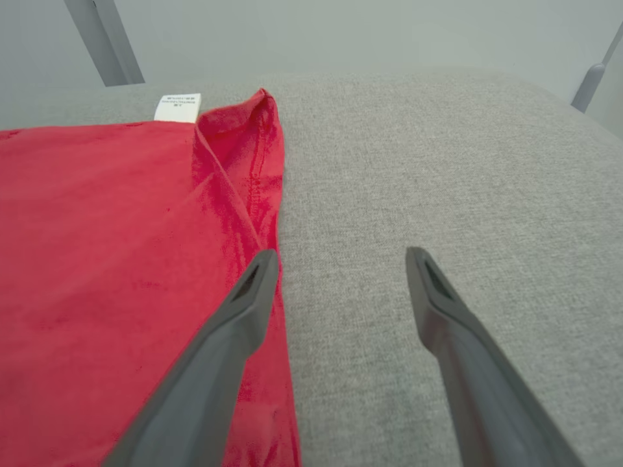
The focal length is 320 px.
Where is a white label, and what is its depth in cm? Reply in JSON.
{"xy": [177, 107], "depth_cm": 21.9}
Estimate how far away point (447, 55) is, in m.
0.624
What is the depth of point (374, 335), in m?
0.119
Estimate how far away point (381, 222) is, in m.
0.159
